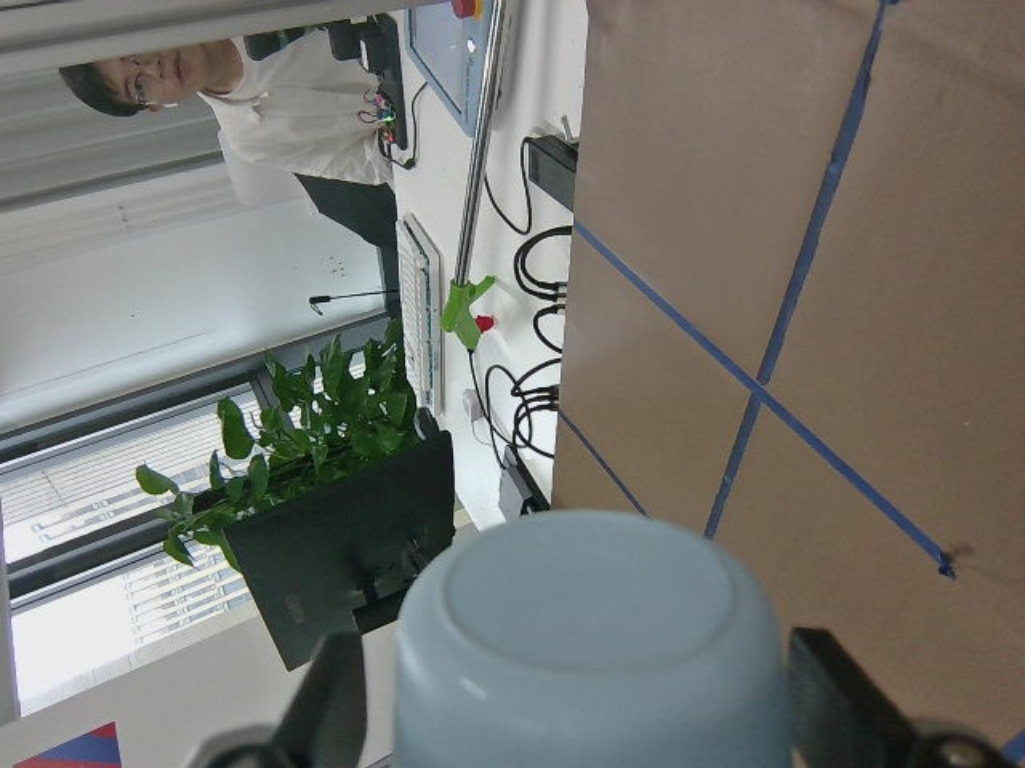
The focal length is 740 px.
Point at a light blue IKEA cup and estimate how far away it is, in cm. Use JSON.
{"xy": [570, 639], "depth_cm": 11.2}
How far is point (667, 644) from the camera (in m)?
0.111
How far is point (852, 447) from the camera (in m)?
0.453
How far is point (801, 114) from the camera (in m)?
0.403
